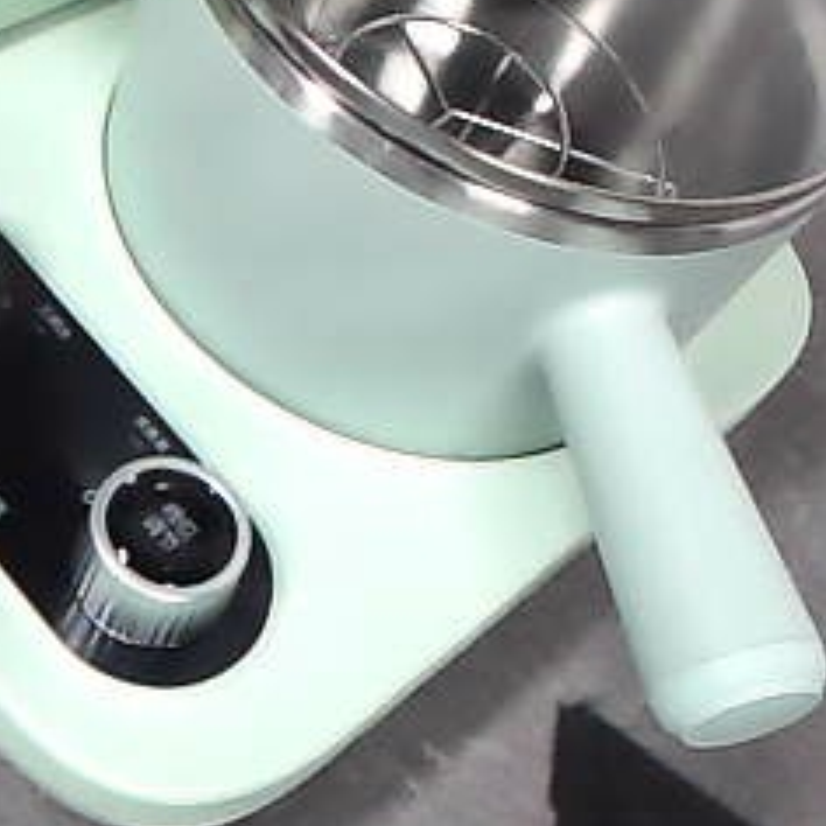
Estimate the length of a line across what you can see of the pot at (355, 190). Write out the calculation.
True size ≈ 15.0 cm
Edges: (107, 161), (785, 240)
Size in pixels = √((785 - 107)² + (240 - 161)²) = 683 px
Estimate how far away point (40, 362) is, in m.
0.343
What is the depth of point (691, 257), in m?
0.303
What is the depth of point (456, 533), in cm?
34.9
